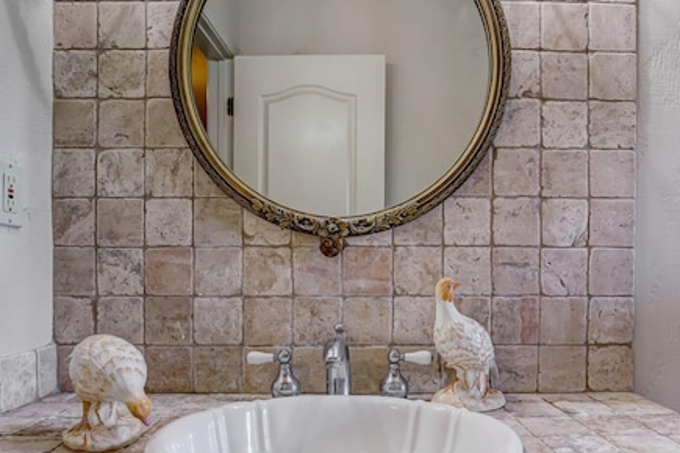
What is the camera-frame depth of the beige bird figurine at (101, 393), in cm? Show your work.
Edges: (105, 334), (105, 452)
True size parallel to the image plane ≈ 16.4 cm
Apparent size = 452 − 334 = 118 px
Focal length ≈ 560 px
Depth = focal length × true size ÷ apparent size = 560 × 16.4 ÷ 118 = 77.8 cm
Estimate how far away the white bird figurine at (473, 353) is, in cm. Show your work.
Edges: (458, 282), (458, 407)
True size parallel to the image plane ≈ 21.8 cm
Apparent size = 407 − 282 = 125 px
Depth = focal length × true size ÷ apparent size = 560 × 21.8 ÷ 125 = 97.7 cm
